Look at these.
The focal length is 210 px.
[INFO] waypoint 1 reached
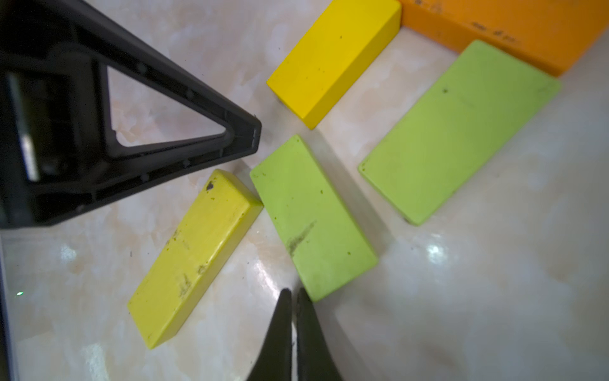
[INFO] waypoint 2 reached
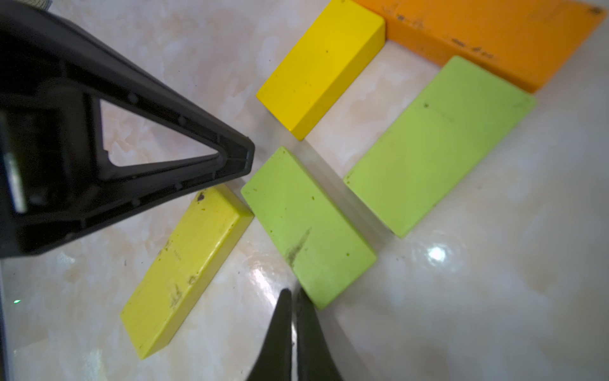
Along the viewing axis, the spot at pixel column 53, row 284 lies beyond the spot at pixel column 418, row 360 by 9.1 centimetres.
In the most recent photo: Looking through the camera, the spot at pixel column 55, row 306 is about 16.4 centimetres away.
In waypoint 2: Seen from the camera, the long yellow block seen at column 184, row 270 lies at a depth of 10.8 centimetres.
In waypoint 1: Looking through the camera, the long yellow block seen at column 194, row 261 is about 10.7 centimetres away.
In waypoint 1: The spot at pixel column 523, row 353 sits 7.1 centimetres from the camera.
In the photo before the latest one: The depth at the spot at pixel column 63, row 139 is 5.8 centimetres.
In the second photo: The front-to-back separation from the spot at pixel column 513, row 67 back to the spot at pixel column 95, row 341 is 7.0 centimetres.
